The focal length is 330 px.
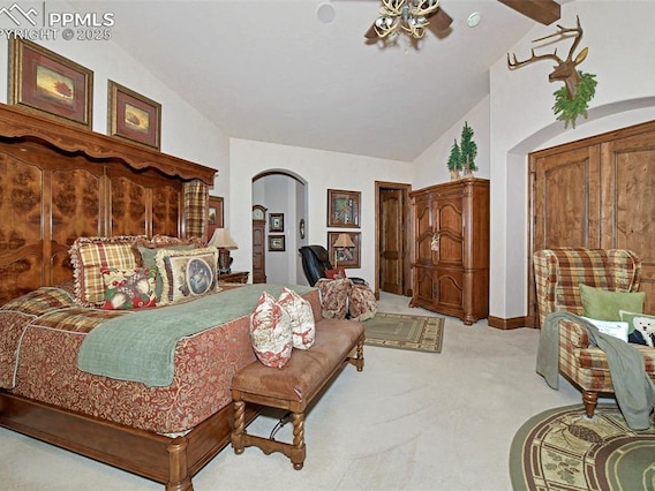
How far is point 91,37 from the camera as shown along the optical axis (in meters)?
3.08

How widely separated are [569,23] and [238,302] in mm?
4449

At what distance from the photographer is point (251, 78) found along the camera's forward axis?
4.00m

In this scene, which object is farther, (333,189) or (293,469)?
(333,189)

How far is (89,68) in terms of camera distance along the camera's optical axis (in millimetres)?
3062

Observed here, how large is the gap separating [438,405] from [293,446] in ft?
3.79

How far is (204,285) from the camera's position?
2.91m

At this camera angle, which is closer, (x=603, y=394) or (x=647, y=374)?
(x=647, y=374)

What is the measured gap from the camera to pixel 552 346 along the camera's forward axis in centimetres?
254

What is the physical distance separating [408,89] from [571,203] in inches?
98.8

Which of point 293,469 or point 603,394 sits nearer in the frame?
point 293,469

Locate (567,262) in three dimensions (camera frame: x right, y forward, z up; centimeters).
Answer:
(209, 280, -14)

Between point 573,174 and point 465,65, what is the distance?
1899 mm

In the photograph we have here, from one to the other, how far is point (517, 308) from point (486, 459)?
3101 mm

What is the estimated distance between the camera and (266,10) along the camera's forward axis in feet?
10.2

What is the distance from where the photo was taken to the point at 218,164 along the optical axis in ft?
16.3

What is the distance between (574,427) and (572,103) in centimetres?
312

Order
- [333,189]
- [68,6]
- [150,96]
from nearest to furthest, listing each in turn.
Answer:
1. [68,6]
2. [150,96]
3. [333,189]

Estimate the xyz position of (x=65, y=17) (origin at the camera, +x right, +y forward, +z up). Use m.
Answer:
(-2.21, 2.89, 1.92)

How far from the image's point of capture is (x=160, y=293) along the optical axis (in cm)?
267

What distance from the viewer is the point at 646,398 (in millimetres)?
1984

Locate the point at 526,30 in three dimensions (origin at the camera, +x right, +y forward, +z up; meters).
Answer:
(2.37, 3.86, 2.56)

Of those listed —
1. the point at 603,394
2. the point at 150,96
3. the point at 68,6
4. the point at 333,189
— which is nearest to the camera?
the point at 603,394
